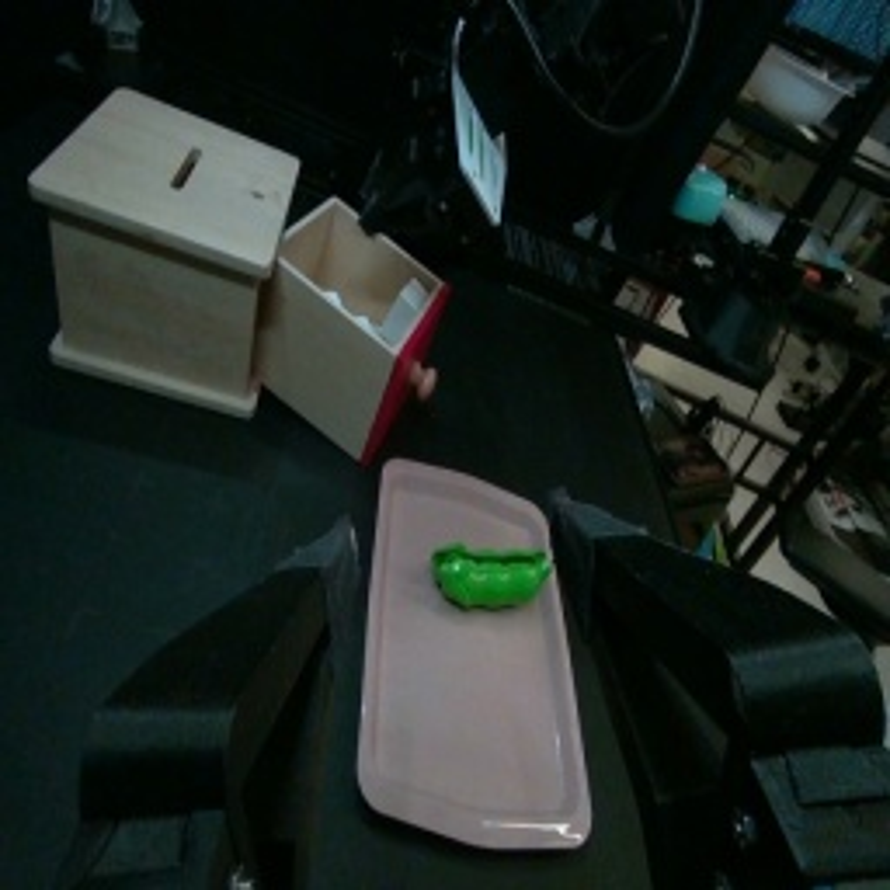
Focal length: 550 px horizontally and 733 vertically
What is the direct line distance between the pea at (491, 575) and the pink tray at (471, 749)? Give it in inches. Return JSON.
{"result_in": 3.5}
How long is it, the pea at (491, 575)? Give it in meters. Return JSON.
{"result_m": 0.085}
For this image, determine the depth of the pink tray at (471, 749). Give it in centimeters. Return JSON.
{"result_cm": 34.7}
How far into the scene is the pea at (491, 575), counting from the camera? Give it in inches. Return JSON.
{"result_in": 15.4}
